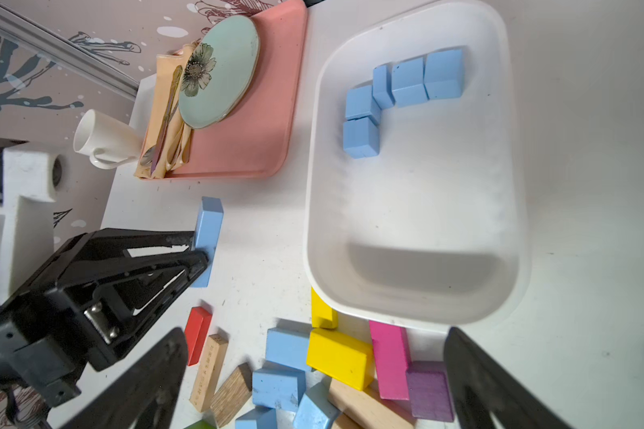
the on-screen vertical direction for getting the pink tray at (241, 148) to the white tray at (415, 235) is down
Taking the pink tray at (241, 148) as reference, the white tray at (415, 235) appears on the right side in the photo.
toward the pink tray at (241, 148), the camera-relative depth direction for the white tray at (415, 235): farther
